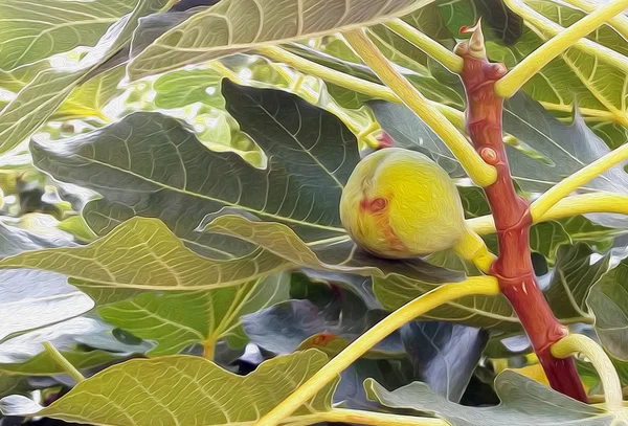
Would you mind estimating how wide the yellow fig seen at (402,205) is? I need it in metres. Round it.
Approximately 0.04 metres.
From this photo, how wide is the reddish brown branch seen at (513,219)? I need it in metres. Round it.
Approximately 0.01 metres.
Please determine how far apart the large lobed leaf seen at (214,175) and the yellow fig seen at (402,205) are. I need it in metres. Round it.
Approximately 0.10 metres.
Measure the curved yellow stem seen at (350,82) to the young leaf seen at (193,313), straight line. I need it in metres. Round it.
Approximately 0.11 metres.
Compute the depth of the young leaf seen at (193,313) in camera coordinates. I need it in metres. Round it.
Approximately 0.47 metres.
